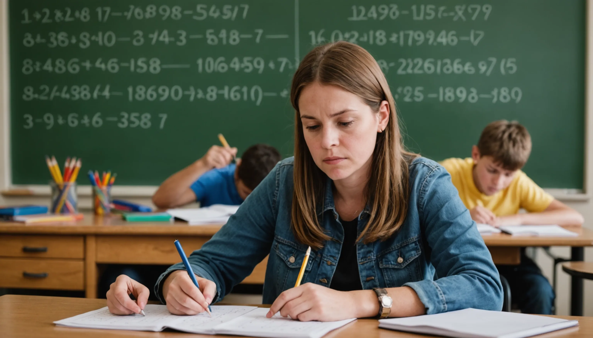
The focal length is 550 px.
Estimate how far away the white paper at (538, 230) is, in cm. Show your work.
Opposite edges: (502, 231), (576, 232)
Actual size ≈ 28.6 cm
Size in pixels = √((576 − 502)² + (232 − 231)²) = 74 px
Depth = focal length × actual size / size in pixels = 550 × 28.6 / 74 = 212.6 cm
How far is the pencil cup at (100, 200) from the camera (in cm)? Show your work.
Opposite edges: (97, 185), (99, 215)
Actual size ≈ 14.5 cm
Size in pixels = √((99 − 97)² + (215 − 185)²) = 30 px
Depth = focal length × actual size / size in pixels = 550 × 14.5 / 30 = 265.8 cm
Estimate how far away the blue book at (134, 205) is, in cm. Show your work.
Opposite edges: (112, 203), (152, 210)
Actual size ≈ 20.9 cm
Size in pixels = √((152 − 112)² + (210 − 203)²) = 41 px
Depth = focal length × actual size / size in pixels = 550 × 20.9 / 41 = 280.4 cm
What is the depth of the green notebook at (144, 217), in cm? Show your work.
Opposite edges: (122, 217), (172, 216)
Actual size ≈ 22.0 cm
Size in pixels = √((172 − 122)² + (217 − 216)²) = 50 px
Depth = focal length × actual size / size in pixels = 550 × 22.0 / 50 = 242.0 cm
